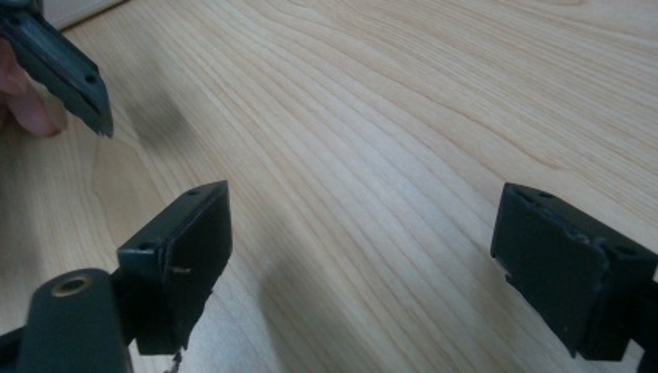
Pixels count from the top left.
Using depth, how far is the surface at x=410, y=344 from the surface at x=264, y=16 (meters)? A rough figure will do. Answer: 0.19 m.
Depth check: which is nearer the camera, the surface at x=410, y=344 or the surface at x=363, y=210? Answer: The surface at x=410, y=344.
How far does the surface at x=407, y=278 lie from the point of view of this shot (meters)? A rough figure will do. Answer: 0.11 m.
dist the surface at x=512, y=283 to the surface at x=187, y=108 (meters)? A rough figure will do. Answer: 0.15 m.
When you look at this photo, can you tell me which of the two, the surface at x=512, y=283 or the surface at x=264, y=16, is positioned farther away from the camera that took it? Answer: The surface at x=264, y=16.
